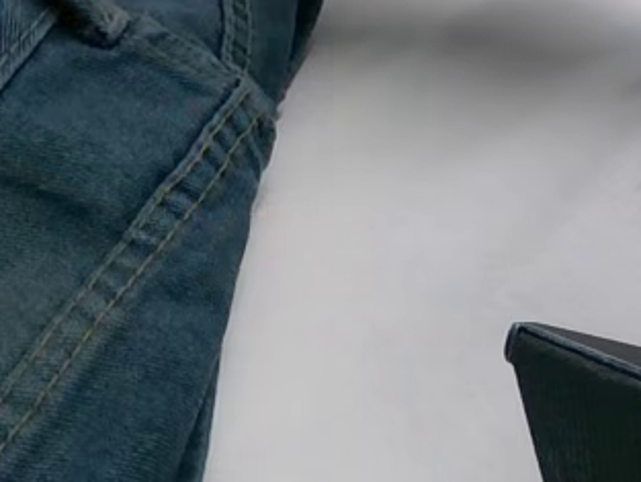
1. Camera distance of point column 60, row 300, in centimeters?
17 centimeters
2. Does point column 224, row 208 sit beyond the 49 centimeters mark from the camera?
nope
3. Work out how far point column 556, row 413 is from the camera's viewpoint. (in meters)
0.10 meters
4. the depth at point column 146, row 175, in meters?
0.20 meters
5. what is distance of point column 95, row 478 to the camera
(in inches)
6 inches
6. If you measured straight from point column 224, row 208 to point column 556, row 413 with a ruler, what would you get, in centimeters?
13 centimeters
